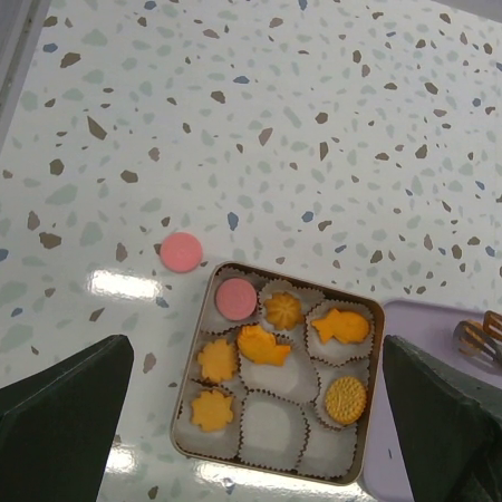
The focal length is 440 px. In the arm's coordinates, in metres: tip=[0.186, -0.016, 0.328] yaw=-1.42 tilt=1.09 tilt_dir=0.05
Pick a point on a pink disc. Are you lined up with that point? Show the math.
Pink disc: pixel (181, 250)
Spot straight below the gripper: (208, 364)
Gap right in the image ≈ -0.033 m
Gap up in the image ≈ 0.121 m
Image right, in the arm's axes = (cos(yaw), sin(yaw)) = (cos(-1.42), sin(-1.42)) = (0.150, -0.989)
Image up, in the arm's axes = (-sin(yaw), cos(yaw)) = (0.989, 0.150)
Move = gap right × image right + gap up × image up = -0.033 × (0.150, -0.989) + 0.121 × (0.989, 0.150) = (0.115, 0.051) m
New position = tip + move = (0.186, -0.016) + (0.115, 0.051) = (0.301, 0.035) m
Length of the move = √(0.115² + 0.051²) = 0.126 m
Lined up (within 0.02 m)? 0.126 ≥ 0.02, so no
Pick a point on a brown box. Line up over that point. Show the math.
Brown box: pixel (330, 292)
Spot straight below the gripper: (208, 364)
Gap right in the image ≈ 0.123 m
Gap up in the image ≈ 0.074 m
Image right, in the arm's axes = (cos(yaw), sin(yaw)) = (cos(-1.42), sin(-1.42)) = (0.150, -0.989)
Image up, in the arm's axes = (-sin(yaw), cos(yaw)) = (0.989, 0.150)
Move = gap right × image right + gap up × image up = 0.123 × (0.150, -0.989) + 0.074 × (0.989, 0.150) = (0.092, -0.111) m
New position = tip + move = (0.186, -0.016) + (0.092, -0.111) = (0.278, -0.127) m
Length of the move = √(0.092² + (-0.111)²) = 0.144 m
Lined up already (within 0.02 m)? 0.144 ≥ 0.02, so no
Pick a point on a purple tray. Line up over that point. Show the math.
Purple tray: pixel (426, 326)
Spot straight below the gripper: (208, 364)
Gap right in the image ≈ 0.253 m
Gap up in the image ≈ 0.047 m
Image right, in the arm's axes = (cos(yaw), sin(yaw)) = (cos(-1.42), sin(-1.42)) = (0.150, -0.989)
Image up, in the arm's axes = (-sin(yaw), cos(yaw)) = (0.989, 0.150)
Move = gap right × image right + gap up × image up = 0.253 × (0.150, -0.989) + 0.047 × (0.989, 0.150) = (0.084, -0.243) m
New position = tip + move = (0.186, -0.016) + (0.084, -0.243) = (0.270, -0.259) m
Length of the move = √(0.084² + (-0.243)²) = 0.257 m
Lined up already (within 0.02 m)? 0.257 ≥ 0.02, so no
